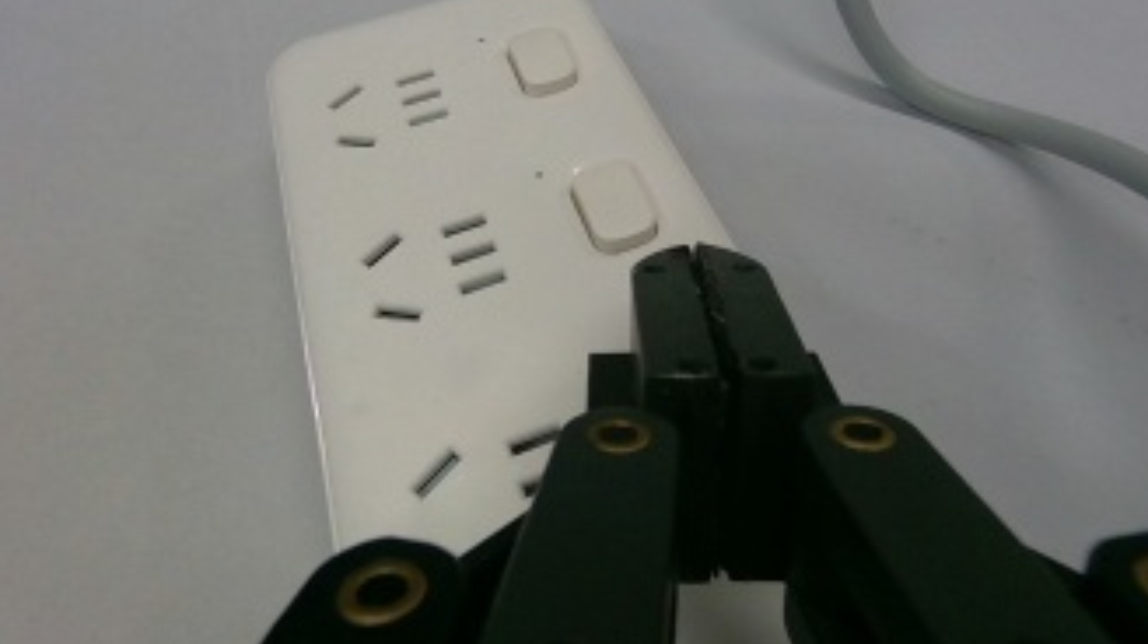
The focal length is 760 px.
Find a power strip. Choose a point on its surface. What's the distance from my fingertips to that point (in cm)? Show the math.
Where the fingertips would meet: pixel (685, 306), depth ≈ 11.2 cm
Power strip: pixel (488, 183), depth ≈ 13.5 cm
Forward = object depth - fingertip depth = 13.5 - 11.2 = 2.3 cm
Right of the fingertips ≈ -3.3 cm
Down from the fingertips ≈ -2.0 cm
Total distance = √(forward² + right² + down²) = √(2.3² + (-3.3)² + (-2.0)²) = 4.5 cm
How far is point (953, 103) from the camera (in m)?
0.173
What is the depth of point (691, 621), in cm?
7.5
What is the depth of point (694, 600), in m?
0.076
